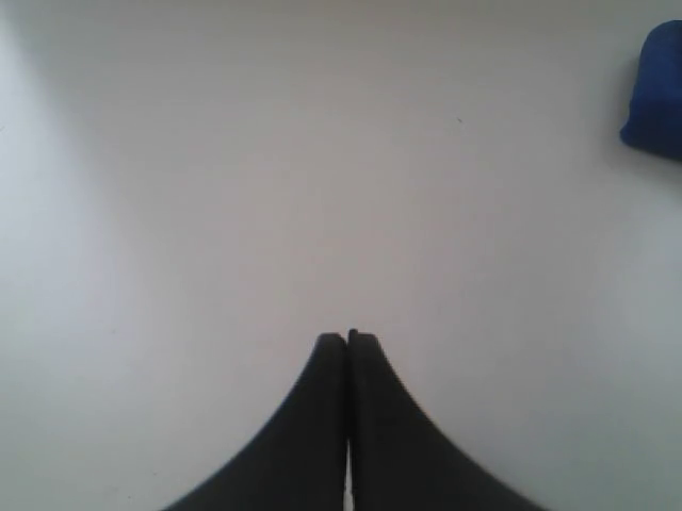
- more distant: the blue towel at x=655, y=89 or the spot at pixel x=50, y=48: the spot at pixel x=50, y=48
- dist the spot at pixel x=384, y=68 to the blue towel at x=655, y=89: 0.215 meters
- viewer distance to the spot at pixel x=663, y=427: 0.227 meters
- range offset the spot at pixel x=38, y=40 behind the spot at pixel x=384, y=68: 0.085 meters
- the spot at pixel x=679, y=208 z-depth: 0.322 meters
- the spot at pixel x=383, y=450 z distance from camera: 0.072 meters
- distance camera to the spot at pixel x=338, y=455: 0.073 meters
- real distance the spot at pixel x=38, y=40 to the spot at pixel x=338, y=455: 0.616 meters
